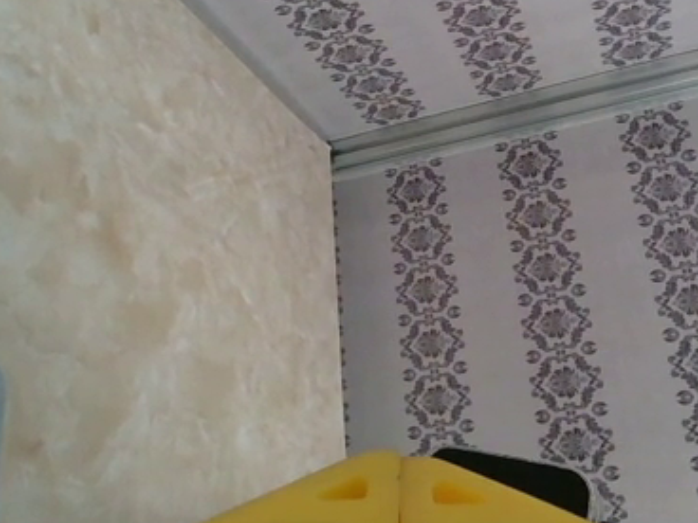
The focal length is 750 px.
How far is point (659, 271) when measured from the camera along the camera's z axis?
0.724m

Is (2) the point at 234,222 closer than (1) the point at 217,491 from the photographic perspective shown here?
No

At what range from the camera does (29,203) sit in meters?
0.396

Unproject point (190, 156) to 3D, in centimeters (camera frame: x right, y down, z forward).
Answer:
(-11.5, -7.7, 55.1)

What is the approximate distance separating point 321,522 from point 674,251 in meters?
0.728

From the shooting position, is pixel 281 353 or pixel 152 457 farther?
pixel 281 353

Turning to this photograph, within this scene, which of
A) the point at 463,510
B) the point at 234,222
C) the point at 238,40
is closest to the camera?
the point at 463,510

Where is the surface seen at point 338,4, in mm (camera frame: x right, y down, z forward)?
(-9, -231, 659)

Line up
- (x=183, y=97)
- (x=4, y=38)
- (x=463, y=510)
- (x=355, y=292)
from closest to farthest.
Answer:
(x=463, y=510) < (x=4, y=38) < (x=183, y=97) < (x=355, y=292)

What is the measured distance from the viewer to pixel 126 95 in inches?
19.31

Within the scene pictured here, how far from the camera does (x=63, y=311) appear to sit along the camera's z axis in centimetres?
40.7

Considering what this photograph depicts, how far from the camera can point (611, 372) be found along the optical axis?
2.346 feet

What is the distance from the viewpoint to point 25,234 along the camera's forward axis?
39.0cm

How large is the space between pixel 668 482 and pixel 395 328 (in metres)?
0.309

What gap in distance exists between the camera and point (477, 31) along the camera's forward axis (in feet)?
2.312

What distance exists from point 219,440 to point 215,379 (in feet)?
0.134

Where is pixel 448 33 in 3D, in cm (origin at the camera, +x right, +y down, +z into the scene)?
(9.6, -22.1, 70.6)

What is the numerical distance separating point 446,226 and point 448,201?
2.9 cm

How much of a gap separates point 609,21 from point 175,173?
443 mm

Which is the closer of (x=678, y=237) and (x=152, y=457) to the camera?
(x=152, y=457)

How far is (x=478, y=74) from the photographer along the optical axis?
77.2 cm

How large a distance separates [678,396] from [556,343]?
0.123 metres

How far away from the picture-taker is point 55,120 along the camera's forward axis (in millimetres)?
425
